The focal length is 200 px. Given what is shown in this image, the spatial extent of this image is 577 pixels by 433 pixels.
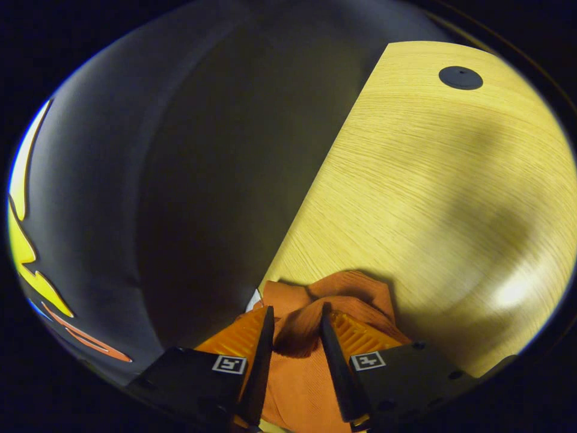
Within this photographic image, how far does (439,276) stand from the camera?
0.368 feet

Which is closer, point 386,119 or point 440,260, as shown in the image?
point 440,260

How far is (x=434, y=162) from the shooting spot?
0.438 feet

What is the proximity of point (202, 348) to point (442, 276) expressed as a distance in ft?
0.57

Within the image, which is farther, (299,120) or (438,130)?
(299,120)

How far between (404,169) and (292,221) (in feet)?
0.60

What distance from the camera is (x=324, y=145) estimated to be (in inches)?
9.77

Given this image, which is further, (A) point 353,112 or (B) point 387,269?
(A) point 353,112

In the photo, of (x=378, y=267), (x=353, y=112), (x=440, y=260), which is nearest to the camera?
(x=440, y=260)

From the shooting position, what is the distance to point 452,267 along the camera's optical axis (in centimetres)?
10.4

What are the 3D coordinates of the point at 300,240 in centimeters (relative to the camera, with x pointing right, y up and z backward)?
(1.7, -4.0, -27.4)

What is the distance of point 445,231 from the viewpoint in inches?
4.62

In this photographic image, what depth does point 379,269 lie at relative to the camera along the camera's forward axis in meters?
0.16

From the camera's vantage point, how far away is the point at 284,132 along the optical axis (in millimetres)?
200

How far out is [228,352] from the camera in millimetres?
71

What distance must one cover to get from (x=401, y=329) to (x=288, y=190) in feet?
0.74

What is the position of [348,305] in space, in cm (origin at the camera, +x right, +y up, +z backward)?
(4.6, -7.8, -12.8)

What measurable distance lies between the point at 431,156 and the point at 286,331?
0.22 meters

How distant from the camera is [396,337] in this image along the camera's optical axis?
97 mm

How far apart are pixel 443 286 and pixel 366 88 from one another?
0.31 m

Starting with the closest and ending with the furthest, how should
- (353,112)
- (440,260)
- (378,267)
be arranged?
(440,260)
(378,267)
(353,112)

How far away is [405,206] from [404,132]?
9.7 cm

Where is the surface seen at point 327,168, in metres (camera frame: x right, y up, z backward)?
(0.055, 0.077, -0.262)
